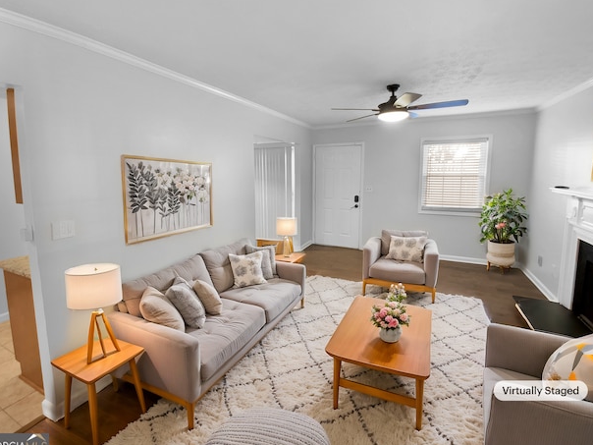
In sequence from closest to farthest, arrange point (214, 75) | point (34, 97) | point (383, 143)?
point (34, 97)
point (214, 75)
point (383, 143)

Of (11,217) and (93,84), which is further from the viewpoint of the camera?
(11,217)

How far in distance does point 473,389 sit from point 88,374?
2.69 meters

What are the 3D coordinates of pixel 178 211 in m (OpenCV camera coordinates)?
(-1.19, -0.11, 3.15)

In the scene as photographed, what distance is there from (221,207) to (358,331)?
218cm

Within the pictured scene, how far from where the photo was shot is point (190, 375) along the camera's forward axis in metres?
2.01

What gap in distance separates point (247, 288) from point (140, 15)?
2491 mm

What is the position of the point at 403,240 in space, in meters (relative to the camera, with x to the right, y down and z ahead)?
(1.49, 0.25, 4.42)

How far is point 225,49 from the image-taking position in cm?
250

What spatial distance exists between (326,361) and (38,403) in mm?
2218

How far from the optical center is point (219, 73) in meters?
3.06

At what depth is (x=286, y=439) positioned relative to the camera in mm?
1523

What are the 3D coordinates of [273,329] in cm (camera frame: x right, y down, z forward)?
(-25, 113, 333)

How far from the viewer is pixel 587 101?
11.5 ft

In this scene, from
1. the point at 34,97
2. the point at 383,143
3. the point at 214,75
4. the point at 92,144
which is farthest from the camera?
the point at 383,143

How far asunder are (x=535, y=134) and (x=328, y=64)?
4.19 metres

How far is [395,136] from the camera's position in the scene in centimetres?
604

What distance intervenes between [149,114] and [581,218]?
14.6 feet

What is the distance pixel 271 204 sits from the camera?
243 inches

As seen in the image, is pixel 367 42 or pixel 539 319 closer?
pixel 367 42

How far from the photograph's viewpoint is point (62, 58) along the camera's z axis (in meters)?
2.12

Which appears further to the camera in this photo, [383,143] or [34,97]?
[383,143]

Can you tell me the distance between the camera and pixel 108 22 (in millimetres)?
2000
